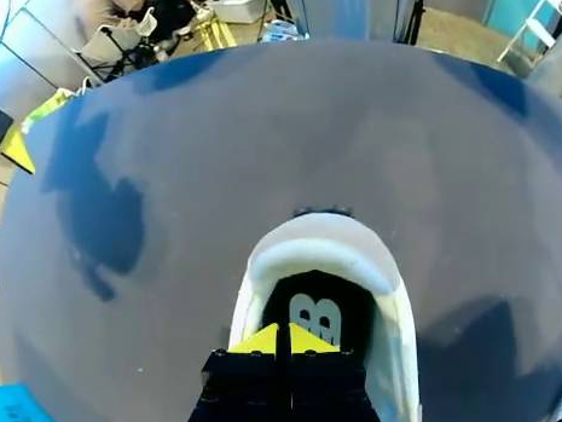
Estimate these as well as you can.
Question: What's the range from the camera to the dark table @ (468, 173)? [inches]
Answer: ~7.1in

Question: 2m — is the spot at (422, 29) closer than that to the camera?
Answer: yes

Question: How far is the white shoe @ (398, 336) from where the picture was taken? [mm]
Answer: ~86mm

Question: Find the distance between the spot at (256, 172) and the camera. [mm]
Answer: ~222mm

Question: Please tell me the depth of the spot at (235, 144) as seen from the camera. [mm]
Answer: ~237mm

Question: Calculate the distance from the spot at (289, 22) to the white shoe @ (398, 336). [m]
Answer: ~1.087m

